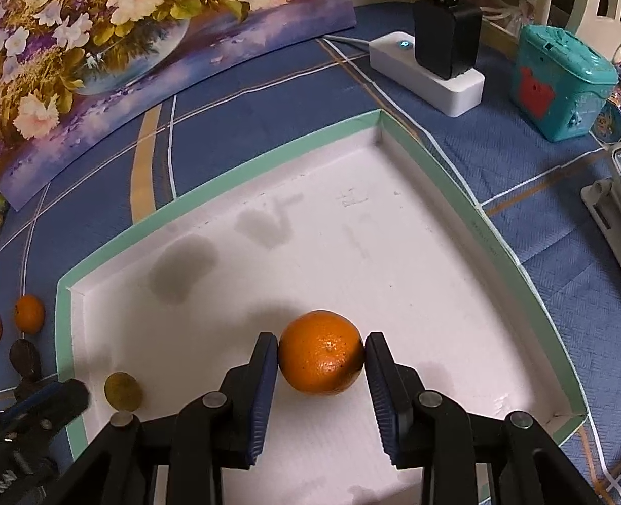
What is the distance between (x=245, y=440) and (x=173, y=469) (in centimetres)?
2.0

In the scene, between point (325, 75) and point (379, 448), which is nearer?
point (379, 448)

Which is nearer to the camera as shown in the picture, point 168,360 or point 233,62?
point 168,360

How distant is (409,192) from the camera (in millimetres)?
198

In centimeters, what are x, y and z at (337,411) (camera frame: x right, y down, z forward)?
(1.4, 8.3, 14.7)

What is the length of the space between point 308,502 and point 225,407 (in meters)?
0.108

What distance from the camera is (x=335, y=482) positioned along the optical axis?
12.9cm

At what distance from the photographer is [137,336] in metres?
0.190

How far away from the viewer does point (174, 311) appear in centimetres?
19.2

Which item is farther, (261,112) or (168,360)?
(261,112)

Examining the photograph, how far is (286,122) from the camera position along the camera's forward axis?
253 mm

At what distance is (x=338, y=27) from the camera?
1.050ft

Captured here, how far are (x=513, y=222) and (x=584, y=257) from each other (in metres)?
0.063

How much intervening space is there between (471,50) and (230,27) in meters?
0.266

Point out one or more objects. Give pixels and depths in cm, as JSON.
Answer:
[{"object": "small yellow-brown fruit", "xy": [122, 390], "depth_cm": 15.9}, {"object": "orange", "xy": [322, 352], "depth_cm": 11.0}, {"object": "power strip", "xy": [429, 86], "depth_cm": 22.4}]

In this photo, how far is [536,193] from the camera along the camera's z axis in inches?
7.06

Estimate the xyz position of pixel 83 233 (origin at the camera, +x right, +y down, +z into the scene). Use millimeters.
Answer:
(-227, -20, 250)

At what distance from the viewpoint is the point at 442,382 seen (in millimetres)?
142
